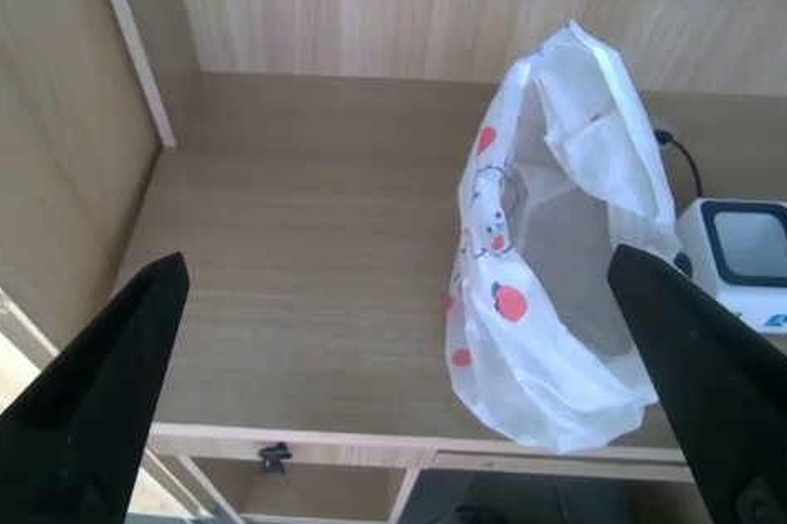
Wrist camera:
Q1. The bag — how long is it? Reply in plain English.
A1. The actual length of the bag is close to 33.4 cm.

